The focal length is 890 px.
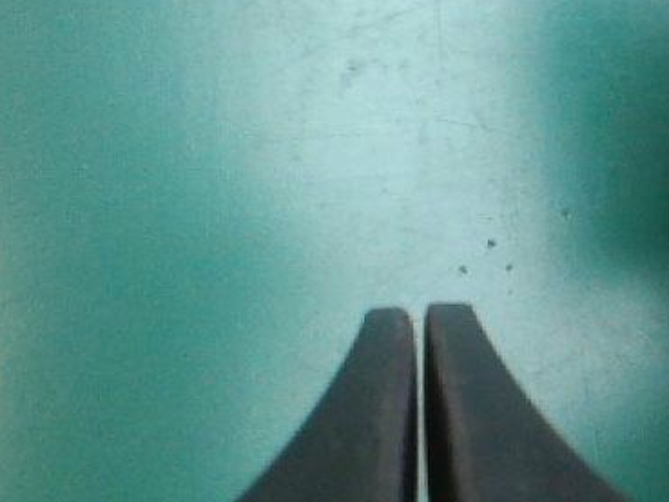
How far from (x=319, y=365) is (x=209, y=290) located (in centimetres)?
4.5

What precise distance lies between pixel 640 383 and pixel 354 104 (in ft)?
0.477

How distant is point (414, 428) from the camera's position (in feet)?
0.330

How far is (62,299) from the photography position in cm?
30.1

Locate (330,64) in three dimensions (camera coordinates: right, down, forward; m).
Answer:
(-0.002, -0.064, 0.305)

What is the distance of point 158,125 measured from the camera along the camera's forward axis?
0.983 feet

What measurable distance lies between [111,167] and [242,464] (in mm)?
107

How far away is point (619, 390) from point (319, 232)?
0.403ft

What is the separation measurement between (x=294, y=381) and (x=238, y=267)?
4.3cm

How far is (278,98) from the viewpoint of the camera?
0.304 m

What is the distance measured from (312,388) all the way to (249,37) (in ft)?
0.397

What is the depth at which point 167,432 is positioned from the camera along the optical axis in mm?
309

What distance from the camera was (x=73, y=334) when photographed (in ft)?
0.992

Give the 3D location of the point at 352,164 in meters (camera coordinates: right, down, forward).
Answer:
(0.006, -0.030, 0.309)

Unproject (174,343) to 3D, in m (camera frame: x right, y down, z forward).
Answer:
(-0.052, 0.030, 0.306)

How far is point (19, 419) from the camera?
0.303m

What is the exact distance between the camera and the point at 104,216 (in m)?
0.300

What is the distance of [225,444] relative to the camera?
0.311 m
